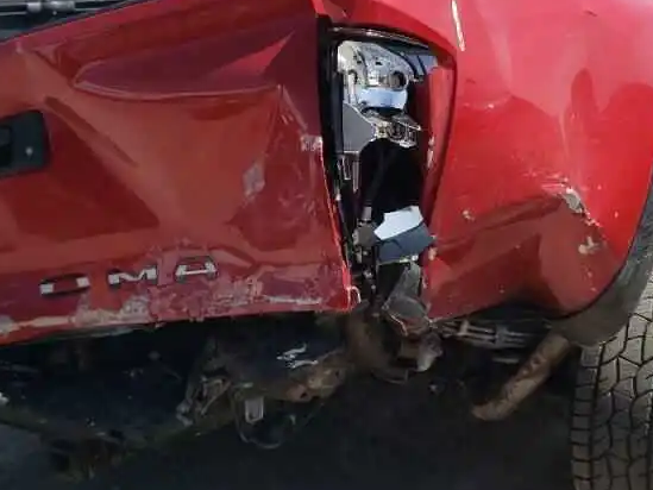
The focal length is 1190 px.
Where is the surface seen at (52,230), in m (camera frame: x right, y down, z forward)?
(-0.55, -0.03, 2.41)

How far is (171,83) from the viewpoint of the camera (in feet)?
7.39

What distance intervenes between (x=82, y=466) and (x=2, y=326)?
18.0 inches

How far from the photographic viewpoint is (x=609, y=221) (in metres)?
2.52

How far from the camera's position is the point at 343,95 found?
2.16m

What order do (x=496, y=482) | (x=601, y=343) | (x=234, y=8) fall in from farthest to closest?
(x=496, y=482) → (x=601, y=343) → (x=234, y=8)

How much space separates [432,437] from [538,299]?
1573 millimetres

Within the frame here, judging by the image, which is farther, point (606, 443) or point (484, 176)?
point (606, 443)

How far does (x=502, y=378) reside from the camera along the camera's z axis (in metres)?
2.97

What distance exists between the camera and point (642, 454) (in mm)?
2872

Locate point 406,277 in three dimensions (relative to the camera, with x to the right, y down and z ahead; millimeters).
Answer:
(151, 61, 2242)

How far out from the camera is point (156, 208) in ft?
7.56

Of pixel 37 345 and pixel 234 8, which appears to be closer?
pixel 234 8

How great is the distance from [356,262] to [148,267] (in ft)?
1.37

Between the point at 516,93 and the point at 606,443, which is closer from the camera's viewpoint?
the point at 516,93

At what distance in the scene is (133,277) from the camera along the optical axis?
2.34 meters

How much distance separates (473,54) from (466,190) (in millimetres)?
259

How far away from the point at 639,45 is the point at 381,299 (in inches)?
35.7

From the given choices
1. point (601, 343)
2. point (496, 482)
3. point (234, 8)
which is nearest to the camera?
point (234, 8)

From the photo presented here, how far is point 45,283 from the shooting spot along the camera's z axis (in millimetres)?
2443

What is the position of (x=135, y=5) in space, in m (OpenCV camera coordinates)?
(-0.36, -0.46, 2.29)

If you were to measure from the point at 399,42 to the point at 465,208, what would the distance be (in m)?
0.34

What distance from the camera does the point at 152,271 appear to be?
2.32 metres
